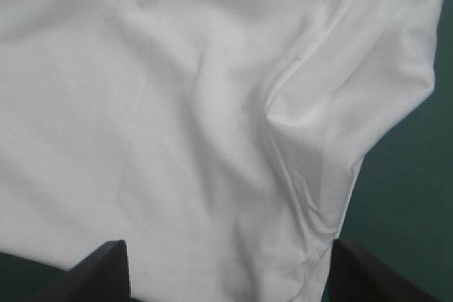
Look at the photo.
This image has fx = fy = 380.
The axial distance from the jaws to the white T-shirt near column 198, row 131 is 14.3 cm.
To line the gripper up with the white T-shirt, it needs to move 1.8 cm to the left.
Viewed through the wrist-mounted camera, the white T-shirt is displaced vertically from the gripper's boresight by 0.6 cm up.
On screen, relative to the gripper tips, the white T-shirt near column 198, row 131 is higher.
